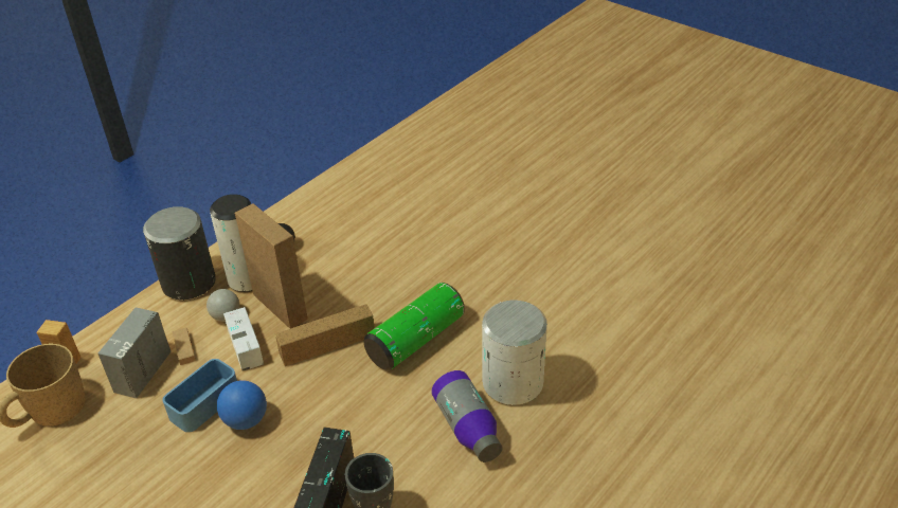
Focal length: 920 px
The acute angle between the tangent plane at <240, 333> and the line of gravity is 90 degrees.
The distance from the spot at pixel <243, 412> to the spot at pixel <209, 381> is 0.11 m.
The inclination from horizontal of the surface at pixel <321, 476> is 0 degrees.
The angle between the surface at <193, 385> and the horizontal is 90 degrees.
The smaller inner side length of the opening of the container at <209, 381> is 0.04 m.
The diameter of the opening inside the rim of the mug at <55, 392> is 0.07 m.
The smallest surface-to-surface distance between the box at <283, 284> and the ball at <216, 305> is 0.03 m.
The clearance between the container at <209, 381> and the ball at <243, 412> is 0.01 m.
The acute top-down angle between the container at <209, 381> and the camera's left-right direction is 52 degrees.
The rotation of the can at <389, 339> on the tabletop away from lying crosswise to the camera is 46 degrees.
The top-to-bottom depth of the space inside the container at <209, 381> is 0.03 m.
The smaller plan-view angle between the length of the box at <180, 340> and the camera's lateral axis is 68 degrees.
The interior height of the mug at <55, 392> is 0.06 m.
